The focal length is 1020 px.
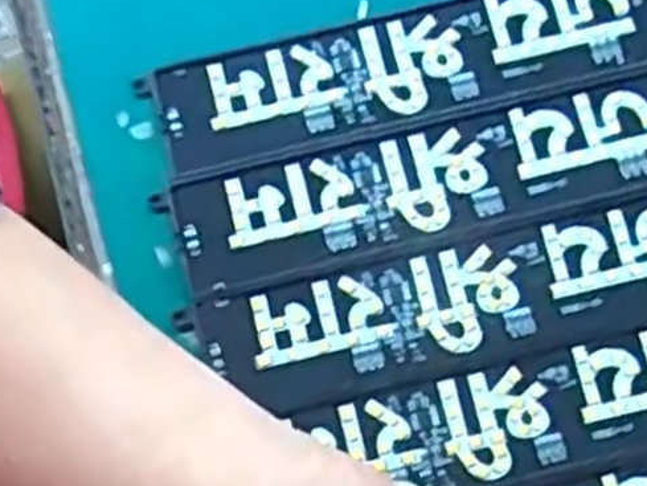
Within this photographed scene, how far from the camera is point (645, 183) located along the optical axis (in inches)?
12.66

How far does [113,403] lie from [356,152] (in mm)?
119

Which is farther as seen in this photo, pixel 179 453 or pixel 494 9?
pixel 494 9

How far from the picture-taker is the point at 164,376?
0.259 m

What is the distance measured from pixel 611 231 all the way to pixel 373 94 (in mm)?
87

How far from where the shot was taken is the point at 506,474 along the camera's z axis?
0.302m

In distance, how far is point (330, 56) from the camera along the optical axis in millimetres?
332

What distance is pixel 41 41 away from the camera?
340 mm

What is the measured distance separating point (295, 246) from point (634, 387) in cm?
11.2

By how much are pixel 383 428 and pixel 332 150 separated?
0.290ft

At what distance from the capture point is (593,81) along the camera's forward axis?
32.8 cm

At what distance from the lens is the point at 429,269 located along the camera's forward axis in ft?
1.035

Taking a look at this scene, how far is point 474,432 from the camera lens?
0.305 metres

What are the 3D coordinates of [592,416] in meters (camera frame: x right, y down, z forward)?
(0.081, 0.052, 0.305)

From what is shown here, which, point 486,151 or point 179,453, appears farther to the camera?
point 486,151

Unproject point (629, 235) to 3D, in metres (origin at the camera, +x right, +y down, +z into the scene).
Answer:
(0.095, -0.002, 0.317)

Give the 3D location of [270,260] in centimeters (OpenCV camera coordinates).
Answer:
(-1.6, 0.5, 31.8)

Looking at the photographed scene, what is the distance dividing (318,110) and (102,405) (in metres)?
0.126

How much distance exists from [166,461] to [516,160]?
5.82 inches

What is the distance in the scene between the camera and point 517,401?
306 mm

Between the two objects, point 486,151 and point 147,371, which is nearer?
point 147,371
